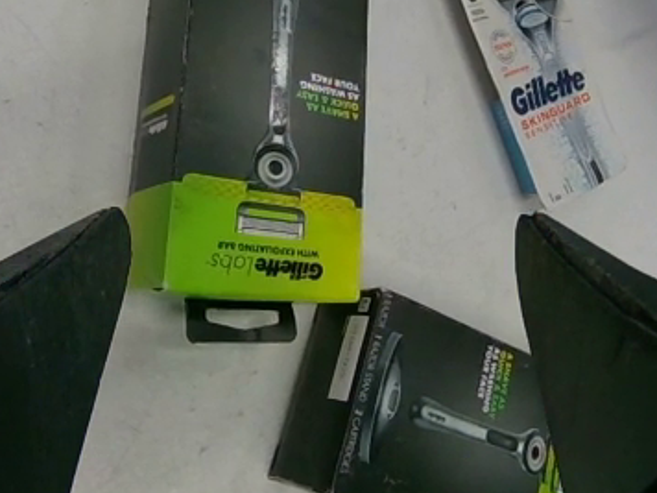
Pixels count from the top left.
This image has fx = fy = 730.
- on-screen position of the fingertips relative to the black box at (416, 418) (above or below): above
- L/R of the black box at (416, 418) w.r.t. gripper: right
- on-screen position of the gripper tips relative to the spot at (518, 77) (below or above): below
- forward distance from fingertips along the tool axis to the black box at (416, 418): 3 cm
